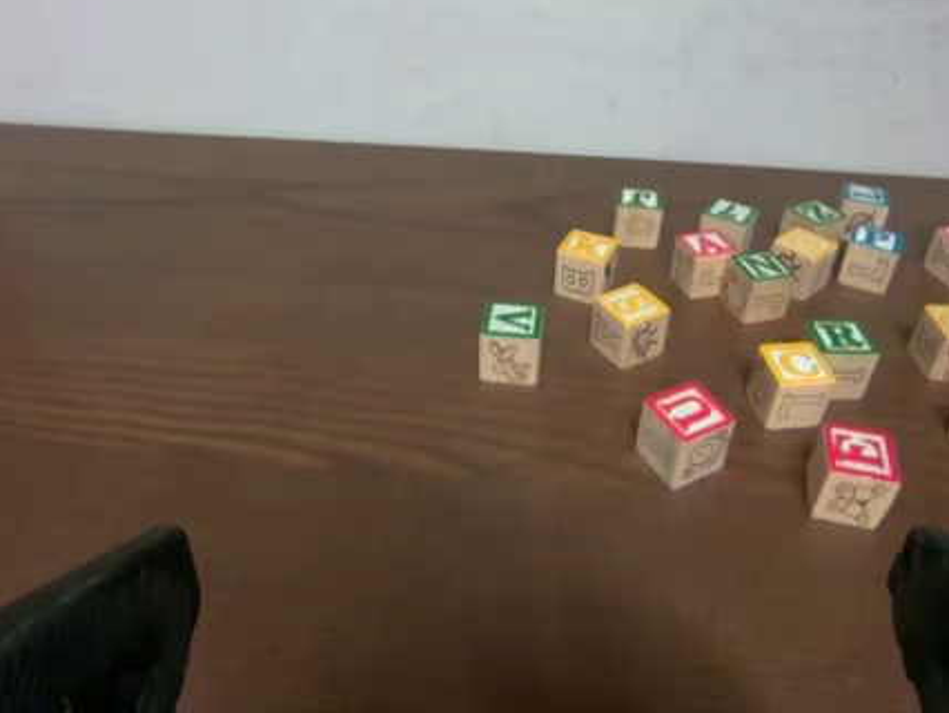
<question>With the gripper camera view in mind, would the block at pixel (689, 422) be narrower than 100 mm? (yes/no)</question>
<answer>Yes</answer>
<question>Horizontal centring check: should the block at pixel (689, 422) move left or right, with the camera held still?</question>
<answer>Left</answer>
